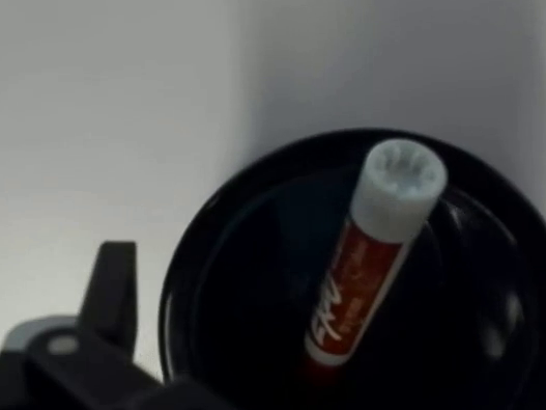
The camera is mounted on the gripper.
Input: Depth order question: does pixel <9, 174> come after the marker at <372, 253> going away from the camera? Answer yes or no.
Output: yes
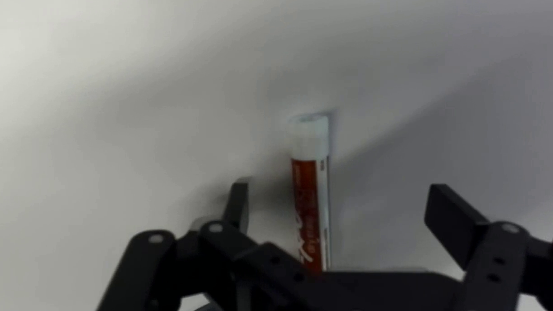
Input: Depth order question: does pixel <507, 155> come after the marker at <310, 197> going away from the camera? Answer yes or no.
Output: yes
